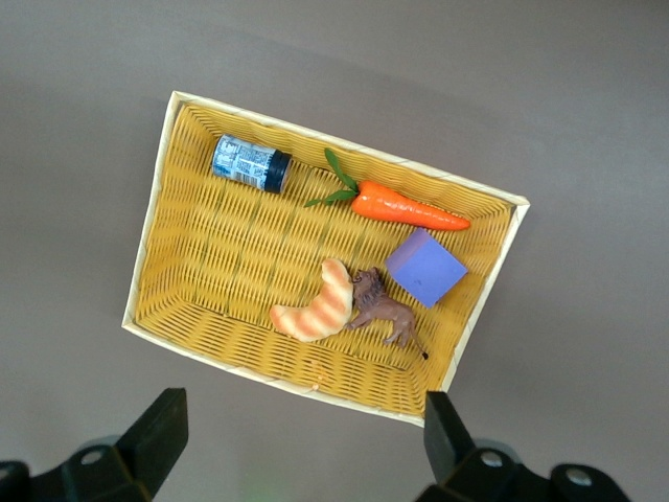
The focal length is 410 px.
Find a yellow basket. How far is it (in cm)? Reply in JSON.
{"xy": [231, 250], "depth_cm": 50.8}
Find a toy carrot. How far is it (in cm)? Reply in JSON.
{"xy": [374, 201], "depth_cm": 45.2}
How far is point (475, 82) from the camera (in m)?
0.458
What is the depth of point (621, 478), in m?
0.557
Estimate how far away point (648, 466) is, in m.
0.553
